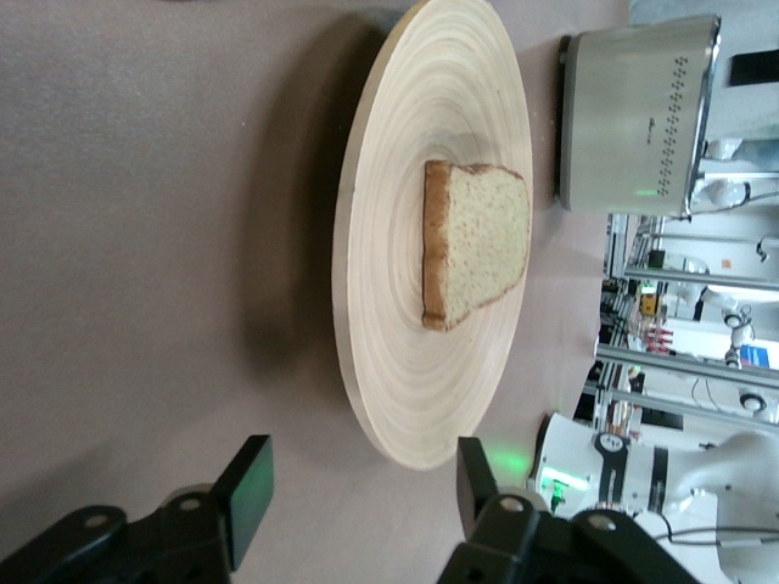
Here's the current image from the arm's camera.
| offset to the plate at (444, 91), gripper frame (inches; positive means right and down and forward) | (2, -7, 6) |
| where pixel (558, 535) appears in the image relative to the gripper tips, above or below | below |
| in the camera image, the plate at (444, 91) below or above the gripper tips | above |
